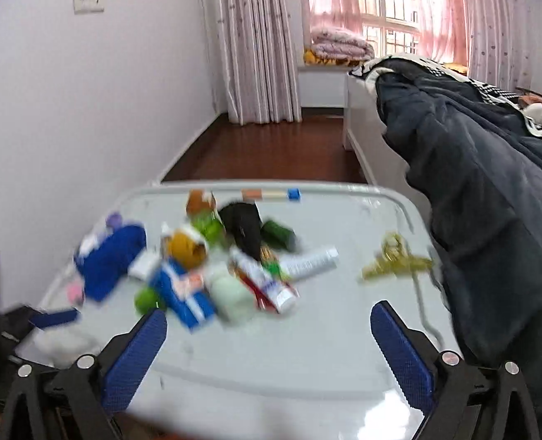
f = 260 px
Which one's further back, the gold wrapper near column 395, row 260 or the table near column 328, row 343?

the gold wrapper

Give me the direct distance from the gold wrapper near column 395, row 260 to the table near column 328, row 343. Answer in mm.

147 millimetres

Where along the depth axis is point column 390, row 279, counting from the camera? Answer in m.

0.321 metres

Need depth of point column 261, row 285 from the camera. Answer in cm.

31.3 centimetres

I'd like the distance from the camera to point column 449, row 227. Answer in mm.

343 millimetres

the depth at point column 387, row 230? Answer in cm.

39.6 centimetres

